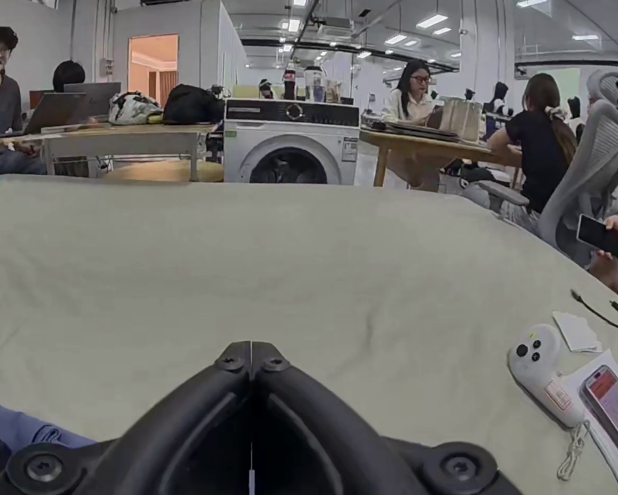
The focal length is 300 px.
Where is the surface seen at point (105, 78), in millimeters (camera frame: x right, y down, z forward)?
(-3864, -3280, 4265)

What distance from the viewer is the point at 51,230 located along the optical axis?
44.3cm

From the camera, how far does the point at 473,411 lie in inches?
9.52

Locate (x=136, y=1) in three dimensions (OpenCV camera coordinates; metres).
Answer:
(-3.342, -5.085, 4.022)

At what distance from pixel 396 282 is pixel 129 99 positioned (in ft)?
3.98

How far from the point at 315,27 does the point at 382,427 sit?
861.2cm

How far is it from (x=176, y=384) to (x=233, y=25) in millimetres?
8253

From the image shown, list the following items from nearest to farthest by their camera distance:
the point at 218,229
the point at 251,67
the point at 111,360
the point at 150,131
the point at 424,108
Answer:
1. the point at 111,360
2. the point at 218,229
3. the point at 150,131
4. the point at 424,108
5. the point at 251,67

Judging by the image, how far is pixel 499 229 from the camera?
74.3cm

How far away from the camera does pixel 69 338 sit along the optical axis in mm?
242

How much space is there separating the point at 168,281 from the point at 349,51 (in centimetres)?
832.7

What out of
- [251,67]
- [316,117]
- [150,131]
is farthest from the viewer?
[251,67]

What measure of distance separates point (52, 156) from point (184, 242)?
1.21 metres

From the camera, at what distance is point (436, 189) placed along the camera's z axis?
6.387ft

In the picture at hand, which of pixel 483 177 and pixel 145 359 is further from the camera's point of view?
pixel 483 177

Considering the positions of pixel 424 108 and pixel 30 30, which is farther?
pixel 30 30

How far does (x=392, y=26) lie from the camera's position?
21.738 feet

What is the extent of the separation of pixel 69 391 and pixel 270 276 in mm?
294

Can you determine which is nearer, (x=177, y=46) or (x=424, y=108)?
(x=424, y=108)

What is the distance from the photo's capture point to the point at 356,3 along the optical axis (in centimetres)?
633.8

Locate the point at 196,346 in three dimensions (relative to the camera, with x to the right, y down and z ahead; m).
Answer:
(-0.111, 0.104, 0.283)

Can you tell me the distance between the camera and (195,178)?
1249 millimetres

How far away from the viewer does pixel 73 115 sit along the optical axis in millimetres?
969
